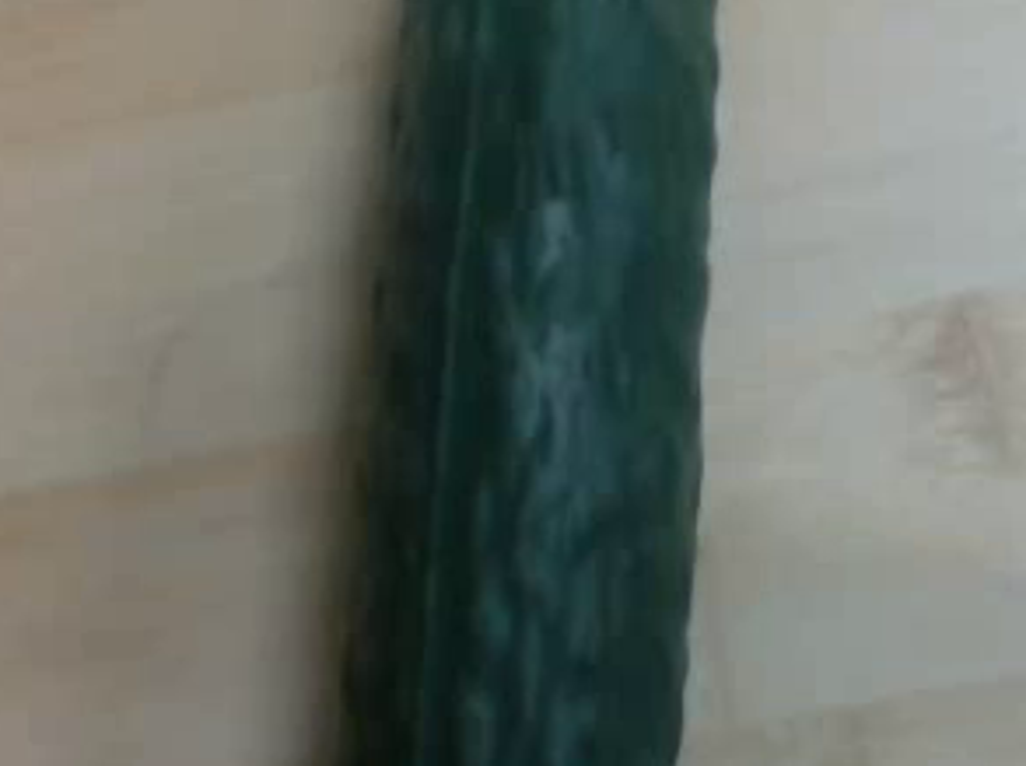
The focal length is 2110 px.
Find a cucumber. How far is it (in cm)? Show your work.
Pixel: (534, 442)
Edges: (369, 421), (701, 447)
Size in pixels = sqrt((701 - 369)^2 + (447 - 421)^2) = 333 px
Real size ≈ 3.8 cm
Depth = focal length * real size / size in pixels = 2110 * 3.8 / 333 = 24.1 cm
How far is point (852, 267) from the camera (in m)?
0.270
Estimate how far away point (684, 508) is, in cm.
23.5
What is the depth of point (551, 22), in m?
0.243
